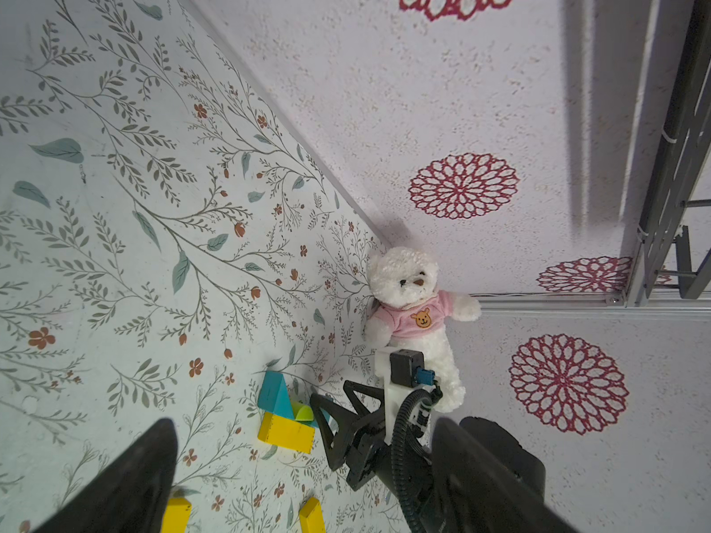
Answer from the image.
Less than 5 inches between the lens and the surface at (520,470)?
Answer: No
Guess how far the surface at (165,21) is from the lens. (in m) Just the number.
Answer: 0.284
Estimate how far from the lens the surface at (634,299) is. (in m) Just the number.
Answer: 0.744
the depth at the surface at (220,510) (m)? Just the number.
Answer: 0.293
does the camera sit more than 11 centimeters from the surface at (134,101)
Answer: Yes
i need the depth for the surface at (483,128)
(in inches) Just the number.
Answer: 17.7
